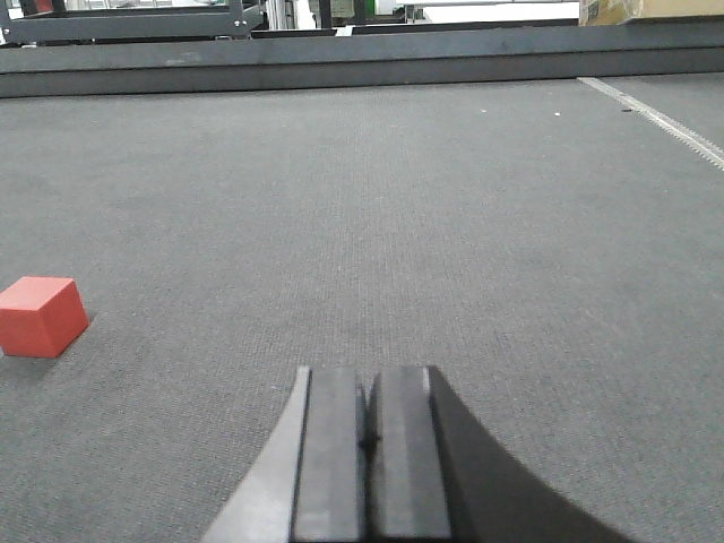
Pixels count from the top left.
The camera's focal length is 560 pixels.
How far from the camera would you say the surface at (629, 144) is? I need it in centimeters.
64 cm.
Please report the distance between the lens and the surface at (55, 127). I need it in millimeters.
780 mm.
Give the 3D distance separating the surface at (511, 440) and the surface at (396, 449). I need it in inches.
8 in.
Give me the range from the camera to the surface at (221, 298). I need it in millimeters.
388 mm.
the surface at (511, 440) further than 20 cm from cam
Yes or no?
Yes.
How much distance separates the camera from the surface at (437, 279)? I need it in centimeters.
40 cm.
